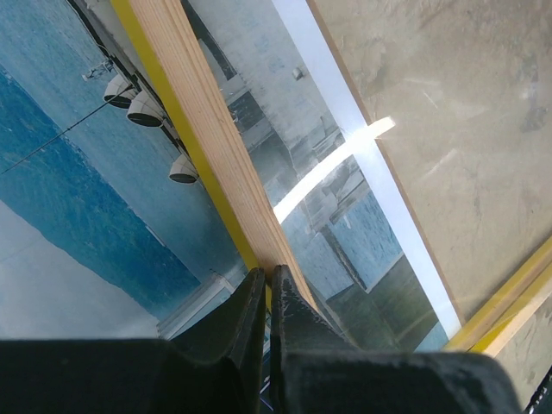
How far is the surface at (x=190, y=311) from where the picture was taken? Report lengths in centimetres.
15.8 cm
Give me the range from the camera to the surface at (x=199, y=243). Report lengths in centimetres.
15.5 cm
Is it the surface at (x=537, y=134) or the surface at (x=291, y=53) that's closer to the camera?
the surface at (x=291, y=53)
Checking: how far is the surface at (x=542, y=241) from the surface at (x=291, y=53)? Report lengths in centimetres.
27.7 cm
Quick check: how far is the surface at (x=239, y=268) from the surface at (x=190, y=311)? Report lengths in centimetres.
2.7 cm
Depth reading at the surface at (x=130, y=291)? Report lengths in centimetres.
14.5 cm
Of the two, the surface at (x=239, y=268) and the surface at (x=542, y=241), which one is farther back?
the surface at (x=542, y=241)
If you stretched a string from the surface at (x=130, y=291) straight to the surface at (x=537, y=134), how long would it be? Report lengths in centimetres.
29.8 cm
